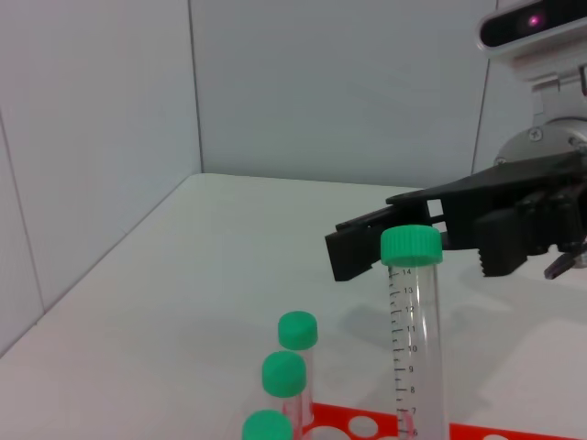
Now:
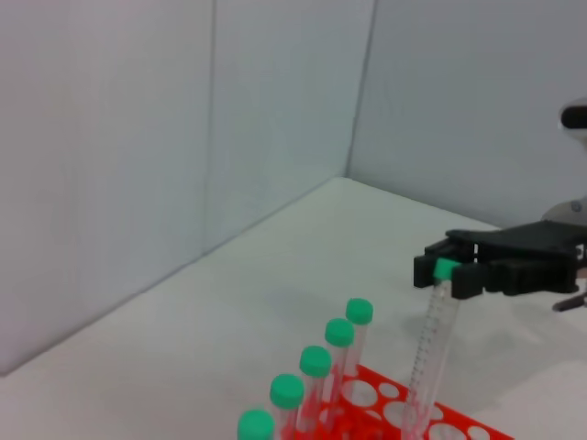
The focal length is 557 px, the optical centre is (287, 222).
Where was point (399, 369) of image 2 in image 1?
[350, 384]
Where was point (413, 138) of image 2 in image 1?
[268, 110]
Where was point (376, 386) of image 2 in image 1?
[344, 426]
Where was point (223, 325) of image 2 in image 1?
[98, 406]
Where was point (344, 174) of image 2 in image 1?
[200, 170]
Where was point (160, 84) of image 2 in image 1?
out of view
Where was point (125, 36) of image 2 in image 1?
out of view
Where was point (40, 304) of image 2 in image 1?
out of view
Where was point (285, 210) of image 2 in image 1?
[143, 227]
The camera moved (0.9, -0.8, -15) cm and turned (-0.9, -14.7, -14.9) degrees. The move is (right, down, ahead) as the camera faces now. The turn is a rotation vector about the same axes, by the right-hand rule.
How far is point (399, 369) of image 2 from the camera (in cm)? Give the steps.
Match in image 1: (350, 384)
Lens distortion: small
Without the rotation = (350, 384) rotated by (0.9, 14.7, 14.9) degrees = (454, 413)
Shift in x = 454 − 399 = 55 px
Pixels from centre = 454 − 287 = 167 px
Depth = (focal length × move right − pixels from centre × move ahead) ÷ shift = (557 × 0.9 − 167 × (-15)) ÷ 55 = (501.3 − (-2505)) ÷ 55 = 3006.3 ÷ 55 = 54.7 cm
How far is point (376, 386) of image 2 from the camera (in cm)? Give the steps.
Match in image 1: (344, 426)
Lens distortion: small
Without the rotation = (344, 426) rotated by (0.9, 14.7, 14.9) degrees = (436, 453)
Shift in y = 453 − 386 = 67 px
Pixels from centre = 453 − 222 = 231 px
Depth = (focal length × move down − pixels from centre × move ahead) ÷ shift = (557 × (-0.8) − 231 × (-15)) ÷ 67 = (-445.6 − (-3465)) ÷ 67 = 3019.4 ÷ 67 = 45.1 cm
